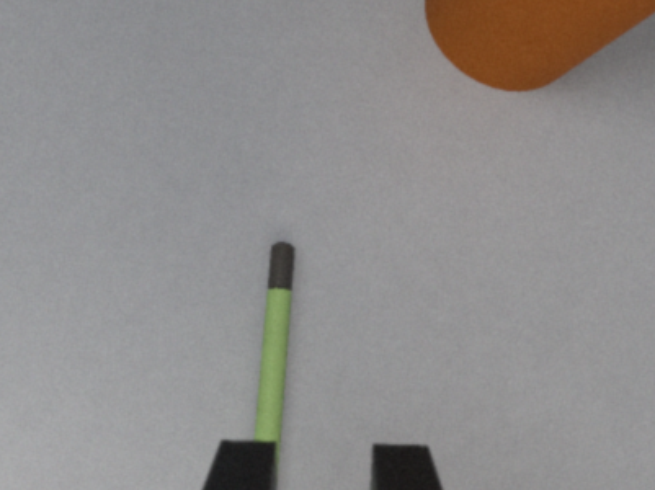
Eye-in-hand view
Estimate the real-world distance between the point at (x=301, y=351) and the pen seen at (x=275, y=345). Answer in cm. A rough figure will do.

1 cm

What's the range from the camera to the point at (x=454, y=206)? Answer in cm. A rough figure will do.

22 cm

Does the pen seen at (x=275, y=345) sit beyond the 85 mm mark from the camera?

yes

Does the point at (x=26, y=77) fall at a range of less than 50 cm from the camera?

yes

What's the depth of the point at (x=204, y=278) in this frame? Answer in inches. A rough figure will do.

8 in

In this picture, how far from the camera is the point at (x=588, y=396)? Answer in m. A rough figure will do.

0.21 m

